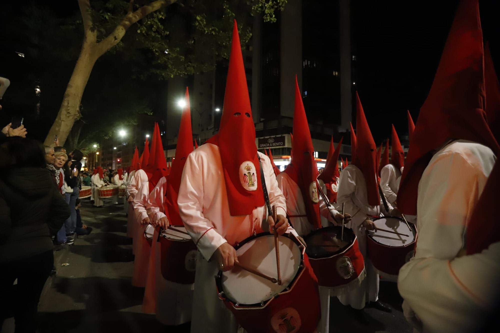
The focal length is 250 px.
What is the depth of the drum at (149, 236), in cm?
401.6
